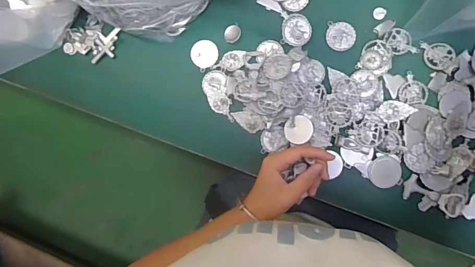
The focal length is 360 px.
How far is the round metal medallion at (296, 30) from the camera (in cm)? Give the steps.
Endpoints: (296, 13), (296, 46)
Physical span ≈ 4.4 cm
Span in the image = 46 - 13 = 33 px
Depth = focal length · physical span / span in the image = 360 · 4.4 / 33 = 48.0 cm
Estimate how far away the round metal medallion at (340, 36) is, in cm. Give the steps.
Endpoints: (325, 36), (356, 36)
Physical span ≈ 4.0 cm
Span in the image = 356 - 325 = 31 px
Depth = focal length · physical span / span in the image = 360 · 4.0 / 31 = 46.5 cm
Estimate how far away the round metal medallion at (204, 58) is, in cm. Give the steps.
Endpoints: (193, 63), (216, 45)
Physical span ≈ 4.0 cm
Span in the image = √((216 - 193)² + (63 - 45)²) = 29 px
Depth = focal length · physical span / span in the image = 360 · 4.0 / 29 = 49.7 cm
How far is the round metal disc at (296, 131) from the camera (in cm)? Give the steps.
Endpoints: (283, 129), (313, 129)
Physical span ≈ 3.9 cm
Span in the image = 313 - 283 = 30 px
Depth = focal length · physical span / span in the image = 360 · 3.9 / 30 = 46.8 cm
